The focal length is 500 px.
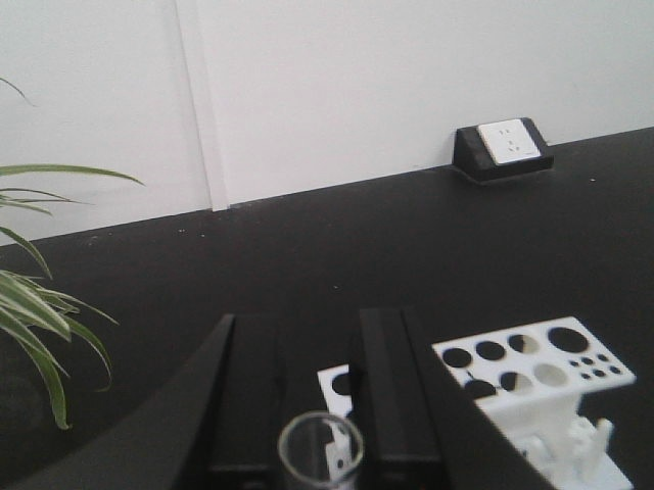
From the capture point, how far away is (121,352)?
0.541 metres

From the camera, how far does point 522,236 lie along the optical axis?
2.320 ft

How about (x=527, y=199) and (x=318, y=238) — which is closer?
(x=318, y=238)

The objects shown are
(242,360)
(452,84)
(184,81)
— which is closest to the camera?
(242,360)

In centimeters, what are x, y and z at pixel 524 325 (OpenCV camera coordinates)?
(22.6, 11.4, 55.2)

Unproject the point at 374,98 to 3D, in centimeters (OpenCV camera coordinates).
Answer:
(9.3, -20.2, 82.4)

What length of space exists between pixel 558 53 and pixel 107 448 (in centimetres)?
99.0

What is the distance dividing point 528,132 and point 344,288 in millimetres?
496

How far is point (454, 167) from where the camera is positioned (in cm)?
91.3

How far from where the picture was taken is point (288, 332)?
0.555 m

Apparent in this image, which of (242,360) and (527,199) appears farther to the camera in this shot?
(527,199)

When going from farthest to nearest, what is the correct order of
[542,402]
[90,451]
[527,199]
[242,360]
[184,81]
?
1. [527,199]
2. [184,81]
3. [542,402]
4. [242,360]
5. [90,451]

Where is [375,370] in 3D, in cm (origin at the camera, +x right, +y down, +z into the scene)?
(1.1, 2.8, 9.5)

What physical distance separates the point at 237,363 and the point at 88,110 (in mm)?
699

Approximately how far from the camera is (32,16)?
0.632 meters

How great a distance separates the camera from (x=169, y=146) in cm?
75.9

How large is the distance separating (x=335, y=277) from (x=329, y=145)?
0.282 meters

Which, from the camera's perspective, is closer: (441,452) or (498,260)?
(441,452)

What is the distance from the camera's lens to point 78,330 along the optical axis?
1.275 ft

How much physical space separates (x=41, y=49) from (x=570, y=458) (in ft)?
2.401

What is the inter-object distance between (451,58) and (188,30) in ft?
1.383

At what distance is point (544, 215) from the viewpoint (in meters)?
0.753

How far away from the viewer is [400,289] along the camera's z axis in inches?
24.19
